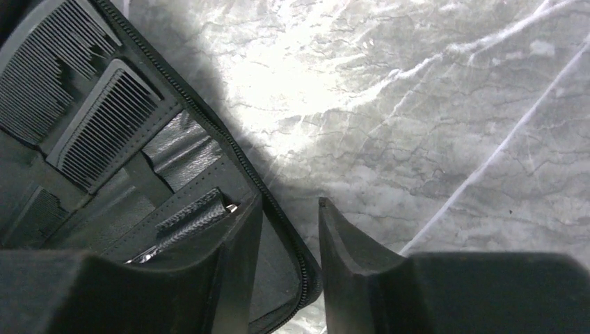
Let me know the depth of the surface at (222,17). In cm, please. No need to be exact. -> 15 cm
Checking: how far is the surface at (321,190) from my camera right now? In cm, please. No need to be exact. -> 16 cm
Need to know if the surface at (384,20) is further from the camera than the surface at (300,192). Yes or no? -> No
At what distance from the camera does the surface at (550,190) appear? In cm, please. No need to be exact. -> 13 cm
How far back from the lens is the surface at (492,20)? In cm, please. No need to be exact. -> 12 cm
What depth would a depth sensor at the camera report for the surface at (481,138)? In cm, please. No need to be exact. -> 13 cm
